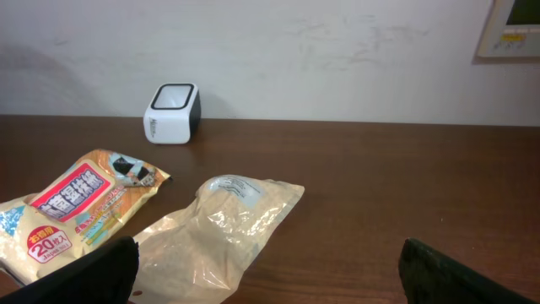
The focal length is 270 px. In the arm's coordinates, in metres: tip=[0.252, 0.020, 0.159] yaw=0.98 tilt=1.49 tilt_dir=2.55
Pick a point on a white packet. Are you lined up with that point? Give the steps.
White packet: at (201, 245)
Where the gripper would land if lowered straight down: below the image
Offset right in the image ≈ -0.075 m
Offset up in the image ≈ 0.137 m
Image right, in the arm's axes = (cos(yaw), sin(yaw)) = (cos(0.98), sin(0.98)) = (0.557, 0.830)
Image up, in the arm's axes = (-sin(yaw), cos(yaw)) = (-0.830, 0.557)
Move = offset right × image right + offset up × image up = -0.075 × (0.557, 0.830) + 0.137 × (-0.830, 0.557) = (-0.155, 0.014) m
Target = tip + move = (0.252, 0.020) + (-0.155, 0.014) = (0.097, 0.034) m
Length of the move = √((-0.155)² + 0.014²) = 0.156 m
Lined up (within 0.02 m)? 0.156 ≥ 0.02, so no
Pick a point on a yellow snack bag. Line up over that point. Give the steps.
Yellow snack bag: at (61, 220)
Where the gripper would land if lowered straight down: below the image
Offset right in the image ≈ -0.234 m
Offset up in the image ≈ 0.159 m
Image right, in the arm's axes = (cos(yaw), sin(yaw)) = (cos(0.98), sin(0.98)) = (0.557, 0.830)
Image up, in the arm's axes = (-sin(yaw), cos(yaw)) = (-0.830, 0.557)
Move = offset right × image right + offset up × image up = -0.234 × (0.557, 0.830) + 0.159 × (-0.830, 0.557) = (-0.262, -0.106) m
Target = tip + move = (0.252, 0.020) + (-0.262, -0.106) = (-0.010, -0.086) m
Length of the move = √((-0.262)² + (-0.106)²) = 0.283 m
Lined up before moving (within 0.02 m)? 0.283 ≥ 0.02, so no
